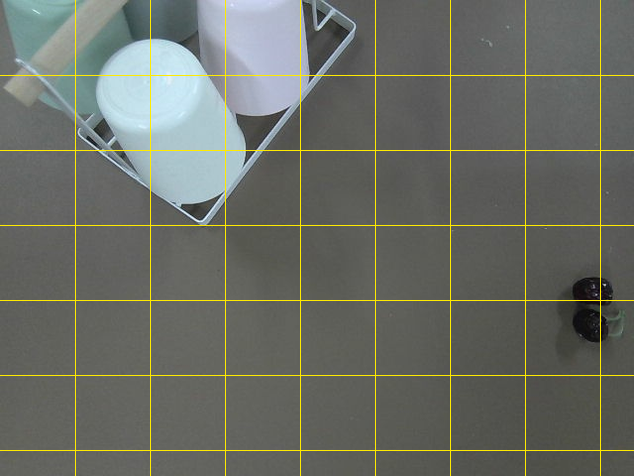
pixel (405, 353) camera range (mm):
381
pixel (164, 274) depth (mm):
381
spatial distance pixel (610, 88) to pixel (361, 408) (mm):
374
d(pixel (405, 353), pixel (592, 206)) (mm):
216
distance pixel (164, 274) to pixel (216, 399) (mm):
109
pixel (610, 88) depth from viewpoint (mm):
434
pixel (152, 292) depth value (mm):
378
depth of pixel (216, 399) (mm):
367
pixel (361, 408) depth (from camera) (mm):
372
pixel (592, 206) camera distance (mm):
413
